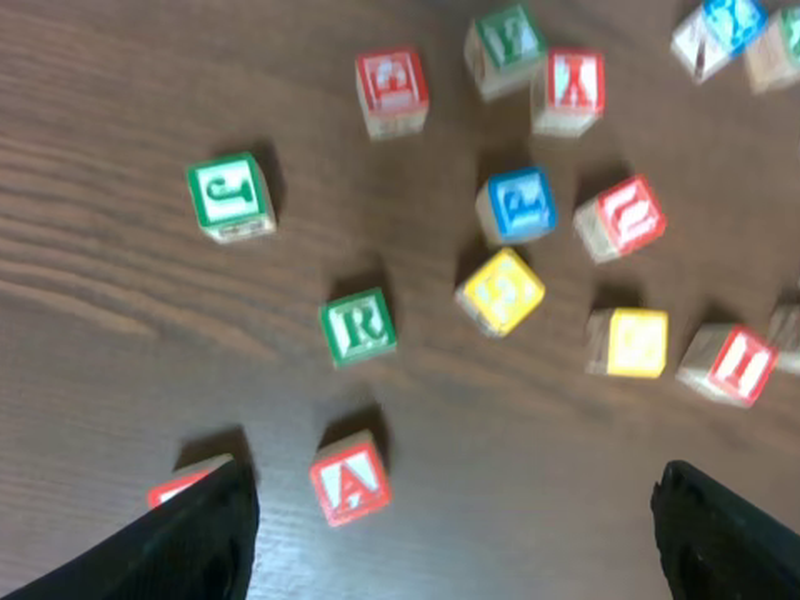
Should the gripper move right or left so that it ends up farther from the wooden cube seen at x=502, y=292? left
The wooden cube seen at x=502, y=292 stays where it is. Does the big red-framed cube seen at x=390, y=82 need to move up or down in the image to get there? down
Does pushing the gripper 20 centimetres ahead make its fingertips undershoot the wooden cube seen at x=502, y=292? no
Which lateral direction should the end effector move to line up with the big red-framed cube seen at x=390, y=82? left
Moving 50 centimetres along the pointing direction, do the gripper's fingertips overshoot the big red-framed cube seen at x=390, y=82? yes
